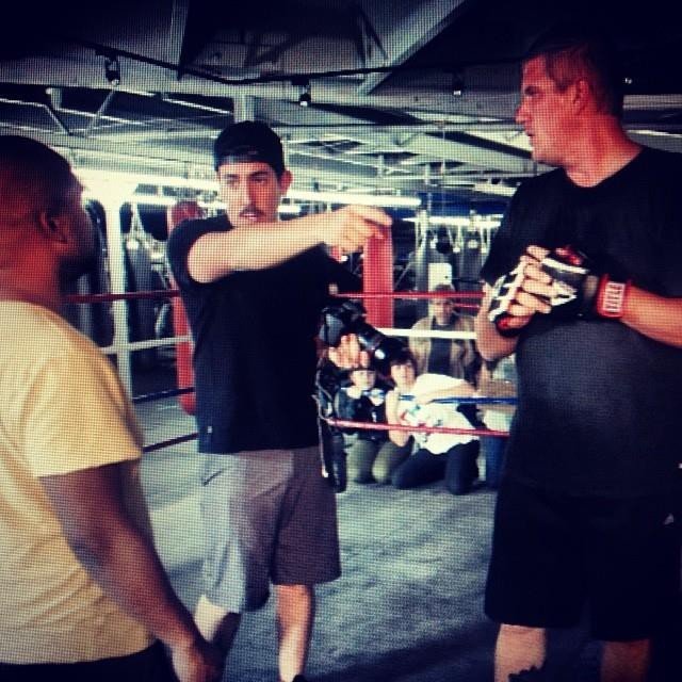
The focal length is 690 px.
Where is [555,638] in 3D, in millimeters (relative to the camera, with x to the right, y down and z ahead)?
(699, 970, 2260)

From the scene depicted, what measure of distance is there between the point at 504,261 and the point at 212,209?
6213 millimetres

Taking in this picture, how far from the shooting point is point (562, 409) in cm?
140

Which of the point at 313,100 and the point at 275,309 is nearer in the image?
the point at 275,309

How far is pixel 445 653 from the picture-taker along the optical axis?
2170mm

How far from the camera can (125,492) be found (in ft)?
3.29

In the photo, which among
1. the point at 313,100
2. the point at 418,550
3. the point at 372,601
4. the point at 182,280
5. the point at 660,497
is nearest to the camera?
the point at 660,497

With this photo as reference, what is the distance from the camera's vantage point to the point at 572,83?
136 centimetres

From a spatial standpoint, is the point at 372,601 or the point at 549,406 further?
the point at 372,601

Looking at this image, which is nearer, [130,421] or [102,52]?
[130,421]

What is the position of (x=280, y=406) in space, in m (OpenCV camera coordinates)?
(-0.15, 0.16, 1.70)

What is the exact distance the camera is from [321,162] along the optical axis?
26.4ft

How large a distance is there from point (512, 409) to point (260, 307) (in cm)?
253

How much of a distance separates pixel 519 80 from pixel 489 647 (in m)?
2.90

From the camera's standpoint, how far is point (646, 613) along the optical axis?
1394 millimetres

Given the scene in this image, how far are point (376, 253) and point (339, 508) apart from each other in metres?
4.73

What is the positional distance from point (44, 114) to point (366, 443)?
3654mm

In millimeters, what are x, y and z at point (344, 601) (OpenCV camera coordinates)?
(14, 945, 2518)

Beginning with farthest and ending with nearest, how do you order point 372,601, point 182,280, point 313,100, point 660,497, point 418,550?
1. point 313,100
2. point 418,550
3. point 372,601
4. point 182,280
5. point 660,497

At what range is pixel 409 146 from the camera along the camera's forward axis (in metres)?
6.04

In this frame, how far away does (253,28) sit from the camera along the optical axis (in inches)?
134

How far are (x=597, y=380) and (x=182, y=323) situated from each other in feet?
16.0

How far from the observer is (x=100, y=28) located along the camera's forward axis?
3135 millimetres
